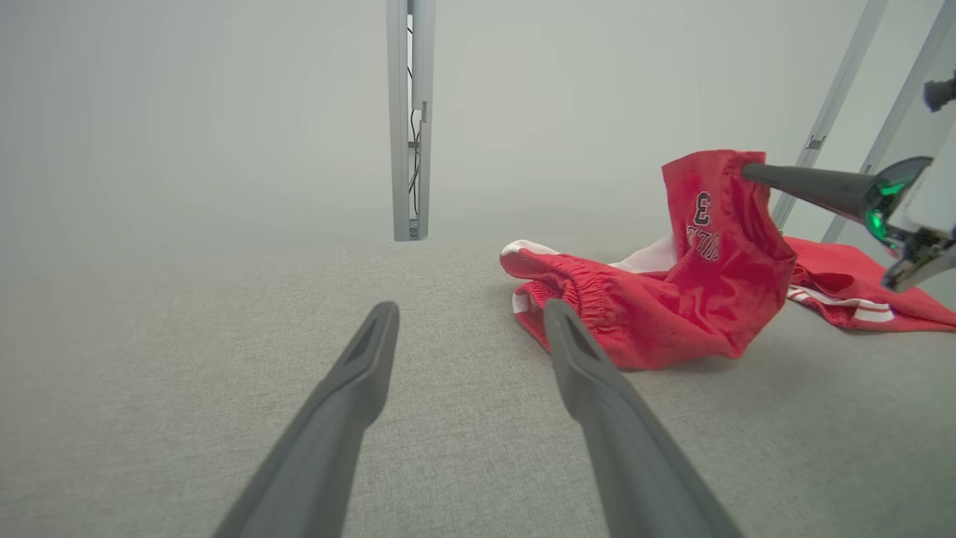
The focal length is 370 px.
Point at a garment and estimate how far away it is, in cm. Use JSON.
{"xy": [675, 305], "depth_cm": 26.0}
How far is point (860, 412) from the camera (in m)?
0.254
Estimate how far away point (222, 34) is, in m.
0.505
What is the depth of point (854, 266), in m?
0.428
